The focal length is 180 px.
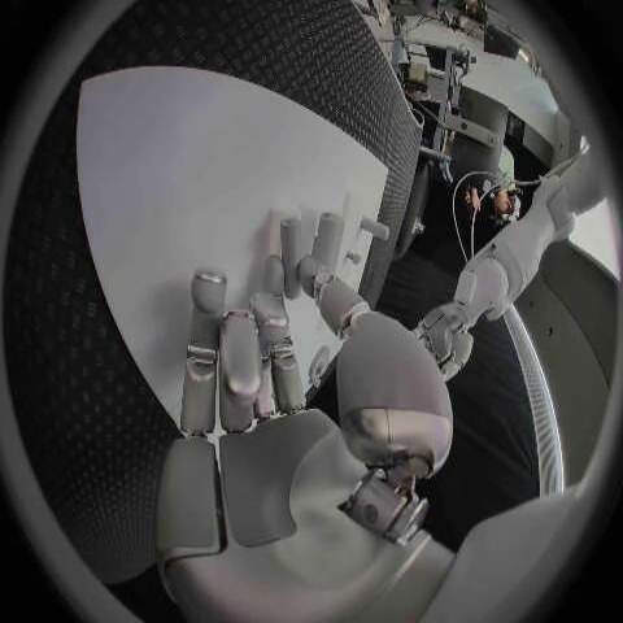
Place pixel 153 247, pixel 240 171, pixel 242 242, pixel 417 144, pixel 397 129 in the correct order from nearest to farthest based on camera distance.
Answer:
1. pixel 153 247
2. pixel 240 171
3. pixel 242 242
4. pixel 397 129
5. pixel 417 144

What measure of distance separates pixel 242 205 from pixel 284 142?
49 mm

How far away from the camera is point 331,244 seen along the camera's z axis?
0.148 meters

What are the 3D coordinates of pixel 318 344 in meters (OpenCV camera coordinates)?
(0.022, 0.050, 0.315)

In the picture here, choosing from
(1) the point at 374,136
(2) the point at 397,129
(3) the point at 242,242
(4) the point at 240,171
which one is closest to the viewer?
(4) the point at 240,171

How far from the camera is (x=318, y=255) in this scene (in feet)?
0.496

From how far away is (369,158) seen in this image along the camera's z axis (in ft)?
0.649

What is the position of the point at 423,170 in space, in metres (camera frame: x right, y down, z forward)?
(0.841, -0.802, 0.934)

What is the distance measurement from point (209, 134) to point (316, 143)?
0.091 metres

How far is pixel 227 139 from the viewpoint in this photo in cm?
7.4

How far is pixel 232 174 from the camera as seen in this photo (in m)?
0.086

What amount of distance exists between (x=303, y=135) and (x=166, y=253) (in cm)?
11.7

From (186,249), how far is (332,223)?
111mm

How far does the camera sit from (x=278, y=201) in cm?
12.2

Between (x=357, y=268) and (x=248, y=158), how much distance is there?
0.273m

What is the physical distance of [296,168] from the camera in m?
0.120

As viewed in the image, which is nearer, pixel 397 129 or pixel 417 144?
pixel 397 129

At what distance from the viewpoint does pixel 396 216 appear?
18.51 inches

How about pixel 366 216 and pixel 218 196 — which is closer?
pixel 218 196

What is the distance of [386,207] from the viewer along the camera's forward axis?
0.348 meters

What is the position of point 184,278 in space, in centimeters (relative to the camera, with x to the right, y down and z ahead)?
(-7.2, -1.5, 8.8)

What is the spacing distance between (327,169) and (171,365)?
0.613ft

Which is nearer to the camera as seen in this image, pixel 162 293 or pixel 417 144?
pixel 162 293
